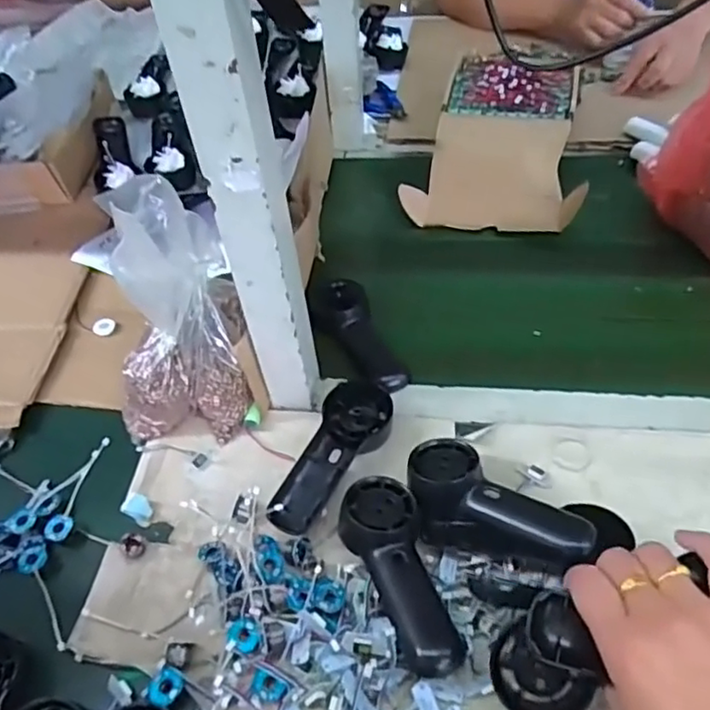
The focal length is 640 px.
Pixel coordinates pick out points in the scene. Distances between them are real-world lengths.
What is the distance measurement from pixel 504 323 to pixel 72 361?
0.457 metres

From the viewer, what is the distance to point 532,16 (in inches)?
43.70

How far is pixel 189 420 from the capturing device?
1.970 feet

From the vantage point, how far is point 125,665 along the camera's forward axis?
0.455m

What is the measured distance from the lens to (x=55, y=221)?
0.822 meters

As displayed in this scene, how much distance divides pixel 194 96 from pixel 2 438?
0.408 metres

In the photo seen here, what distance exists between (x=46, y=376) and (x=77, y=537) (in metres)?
0.194

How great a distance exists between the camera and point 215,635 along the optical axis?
0.470 m

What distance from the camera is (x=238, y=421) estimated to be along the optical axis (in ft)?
1.898

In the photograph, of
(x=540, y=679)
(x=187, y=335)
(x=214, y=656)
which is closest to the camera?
(x=540, y=679)

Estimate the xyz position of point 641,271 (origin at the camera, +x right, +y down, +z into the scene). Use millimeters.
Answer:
(315, -92, 701)

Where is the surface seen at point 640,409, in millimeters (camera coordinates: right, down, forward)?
(256, 49, 570)

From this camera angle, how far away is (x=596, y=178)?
786 mm

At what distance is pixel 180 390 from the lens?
561 mm

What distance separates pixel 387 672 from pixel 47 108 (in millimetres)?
814

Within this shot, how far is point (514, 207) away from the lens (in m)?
0.753

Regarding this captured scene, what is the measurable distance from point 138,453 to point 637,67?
842 millimetres

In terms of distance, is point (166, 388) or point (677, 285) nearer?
point (166, 388)

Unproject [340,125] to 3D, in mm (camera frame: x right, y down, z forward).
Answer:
(-19, -311, 863)

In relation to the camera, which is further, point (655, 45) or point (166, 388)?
point (655, 45)

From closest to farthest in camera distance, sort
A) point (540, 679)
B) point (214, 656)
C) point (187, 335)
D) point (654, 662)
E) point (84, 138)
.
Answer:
point (654, 662) → point (540, 679) → point (214, 656) → point (187, 335) → point (84, 138)

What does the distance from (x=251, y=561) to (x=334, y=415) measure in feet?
0.480

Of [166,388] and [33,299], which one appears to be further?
[33,299]
